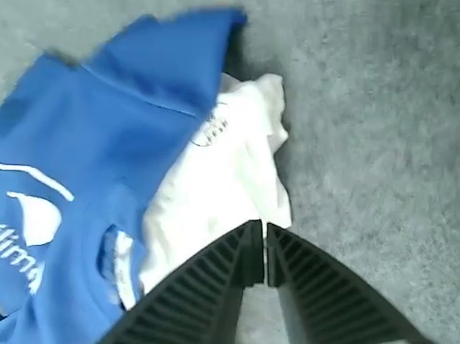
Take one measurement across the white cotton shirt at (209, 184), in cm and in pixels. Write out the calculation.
True size ≈ 7.4 cm
Edges: (161, 184), (282, 184)
Size in pixels = 282 - 161 = 121 px
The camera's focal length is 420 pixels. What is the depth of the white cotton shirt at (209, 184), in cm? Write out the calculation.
Depth = focal length * true size / size in pixels = 420 * 7.4 / 121 = 25.7 cm
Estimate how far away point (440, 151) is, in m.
0.25
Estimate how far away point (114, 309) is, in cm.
24.7
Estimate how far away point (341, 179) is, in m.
0.27
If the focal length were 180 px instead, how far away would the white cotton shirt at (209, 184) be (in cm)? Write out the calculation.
Depth = focal length * true size / size in pixels = 180 * 7.4 / 121 = 11.0 cm
